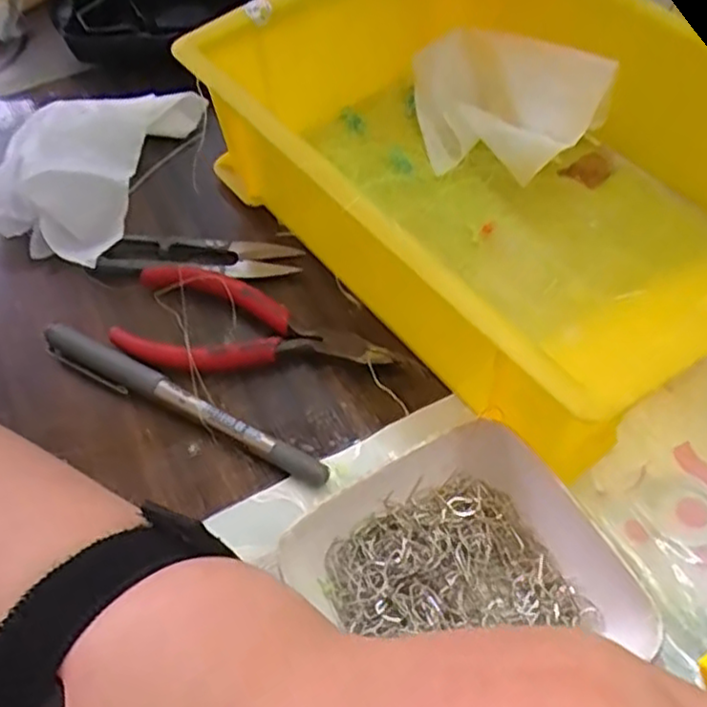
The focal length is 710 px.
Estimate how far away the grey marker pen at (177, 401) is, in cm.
29.0
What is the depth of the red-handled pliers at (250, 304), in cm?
30.6
